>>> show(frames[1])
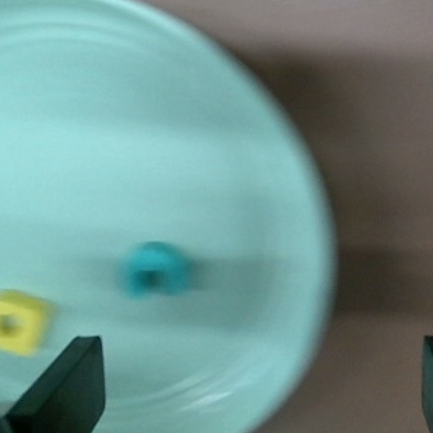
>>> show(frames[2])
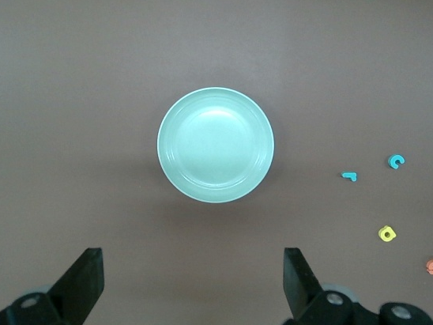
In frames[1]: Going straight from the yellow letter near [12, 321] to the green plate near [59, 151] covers 7.8 cm.
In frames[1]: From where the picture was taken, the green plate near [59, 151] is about 20.5 cm away.
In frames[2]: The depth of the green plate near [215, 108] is 53.2 cm.
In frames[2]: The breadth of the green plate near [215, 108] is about 19.8 cm.
